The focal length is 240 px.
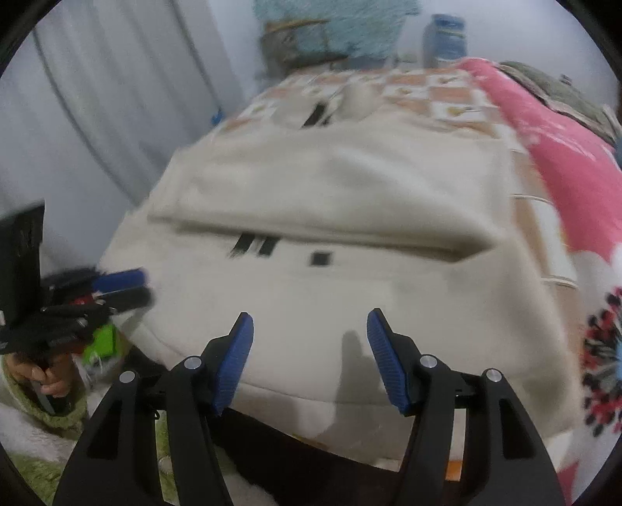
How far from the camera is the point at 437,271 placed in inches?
5.91

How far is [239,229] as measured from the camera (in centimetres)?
21.3

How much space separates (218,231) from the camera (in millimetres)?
224

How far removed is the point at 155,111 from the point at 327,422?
1656mm

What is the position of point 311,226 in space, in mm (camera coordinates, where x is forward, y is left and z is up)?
(191, -3, 25)

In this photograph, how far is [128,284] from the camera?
0.183 metres

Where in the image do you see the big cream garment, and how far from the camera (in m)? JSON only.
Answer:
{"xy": [350, 280], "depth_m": 0.167}

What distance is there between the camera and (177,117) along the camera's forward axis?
120.2cm

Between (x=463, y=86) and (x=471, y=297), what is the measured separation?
51.7 centimetres

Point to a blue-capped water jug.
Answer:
(443, 35)

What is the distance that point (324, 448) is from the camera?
11.3cm

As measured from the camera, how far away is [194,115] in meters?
1.323

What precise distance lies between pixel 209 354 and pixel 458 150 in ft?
0.926

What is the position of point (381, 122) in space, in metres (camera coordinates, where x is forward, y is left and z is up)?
(0.257, -0.091, 0.169)

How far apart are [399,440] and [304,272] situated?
0.443ft

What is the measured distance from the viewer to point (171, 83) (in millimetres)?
1058

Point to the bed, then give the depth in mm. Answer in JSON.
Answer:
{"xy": [439, 97], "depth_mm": 340}

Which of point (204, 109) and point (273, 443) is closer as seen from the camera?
point (273, 443)

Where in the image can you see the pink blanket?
[563,155]

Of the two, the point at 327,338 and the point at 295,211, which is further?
the point at 295,211

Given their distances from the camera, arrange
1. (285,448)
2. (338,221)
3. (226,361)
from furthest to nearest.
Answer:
(338,221) > (285,448) > (226,361)
